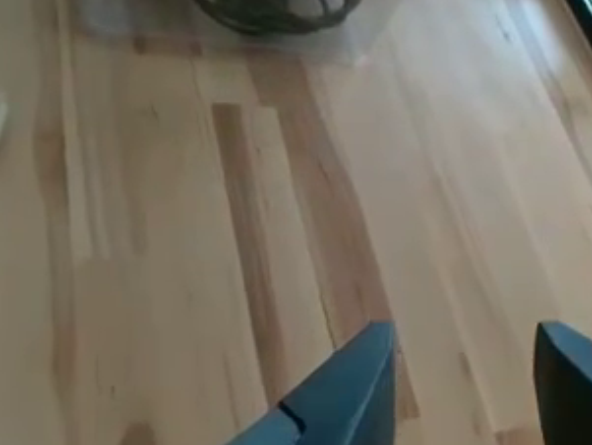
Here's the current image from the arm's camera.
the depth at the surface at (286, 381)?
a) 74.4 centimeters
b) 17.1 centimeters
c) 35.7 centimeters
c) 35.7 centimeters
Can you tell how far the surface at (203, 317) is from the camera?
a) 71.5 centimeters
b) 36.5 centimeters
b) 36.5 centimeters
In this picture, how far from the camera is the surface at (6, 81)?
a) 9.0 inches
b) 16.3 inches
b) 16.3 inches
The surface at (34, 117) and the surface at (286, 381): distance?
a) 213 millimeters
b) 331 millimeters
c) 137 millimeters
a) 213 millimeters
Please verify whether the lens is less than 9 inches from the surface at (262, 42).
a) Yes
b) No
b) No
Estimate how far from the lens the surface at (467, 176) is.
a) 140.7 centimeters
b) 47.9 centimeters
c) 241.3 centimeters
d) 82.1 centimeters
b) 47.9 centimeters
